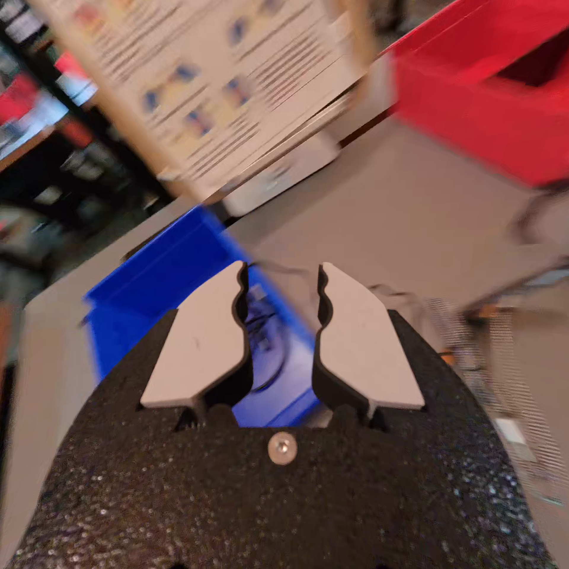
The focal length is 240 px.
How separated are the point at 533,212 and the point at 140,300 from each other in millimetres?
552

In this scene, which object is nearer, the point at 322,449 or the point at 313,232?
the point at 322,449

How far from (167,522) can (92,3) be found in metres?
0.423

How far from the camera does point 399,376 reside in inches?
2.66

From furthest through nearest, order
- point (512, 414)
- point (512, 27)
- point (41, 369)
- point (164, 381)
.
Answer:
point (41, 369) → point (512, 27) → point (512, 414) → point (164, 381)

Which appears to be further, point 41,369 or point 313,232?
point 41,369

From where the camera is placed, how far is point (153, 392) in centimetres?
6.3

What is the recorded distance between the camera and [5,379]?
0.461 meters

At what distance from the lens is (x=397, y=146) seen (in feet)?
1.331

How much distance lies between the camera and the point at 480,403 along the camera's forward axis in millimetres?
230

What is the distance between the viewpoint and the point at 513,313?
0.252 metres

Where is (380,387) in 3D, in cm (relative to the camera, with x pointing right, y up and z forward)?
(2.6, -2.8, 6.5)

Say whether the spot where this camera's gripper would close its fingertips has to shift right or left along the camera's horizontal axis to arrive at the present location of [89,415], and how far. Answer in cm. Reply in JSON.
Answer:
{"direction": "left", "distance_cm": 4.7}

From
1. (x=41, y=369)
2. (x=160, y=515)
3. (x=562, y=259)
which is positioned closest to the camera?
(x=160, y=515)

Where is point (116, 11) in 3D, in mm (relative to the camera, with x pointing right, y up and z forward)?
(-176, 285, 250)

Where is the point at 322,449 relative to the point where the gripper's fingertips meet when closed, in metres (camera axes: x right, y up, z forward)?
(0.008, -0.044, -0.094)

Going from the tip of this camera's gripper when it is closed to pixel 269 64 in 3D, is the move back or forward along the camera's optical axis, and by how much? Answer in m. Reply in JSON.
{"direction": "forward", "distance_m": 0.159}

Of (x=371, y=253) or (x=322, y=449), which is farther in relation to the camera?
(x=371, y=253)

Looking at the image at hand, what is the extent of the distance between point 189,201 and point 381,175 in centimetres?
39.4

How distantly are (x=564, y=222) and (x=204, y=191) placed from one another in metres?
0.440

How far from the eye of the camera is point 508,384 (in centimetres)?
23.0

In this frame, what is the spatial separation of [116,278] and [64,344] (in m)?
0.252

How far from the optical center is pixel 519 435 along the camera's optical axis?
21.3 cm

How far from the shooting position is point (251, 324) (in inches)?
13.55

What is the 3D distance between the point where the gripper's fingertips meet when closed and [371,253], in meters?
0.231

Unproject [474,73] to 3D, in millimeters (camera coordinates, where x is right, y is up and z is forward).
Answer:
(330, 366, 415)

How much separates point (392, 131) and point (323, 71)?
0.571ft
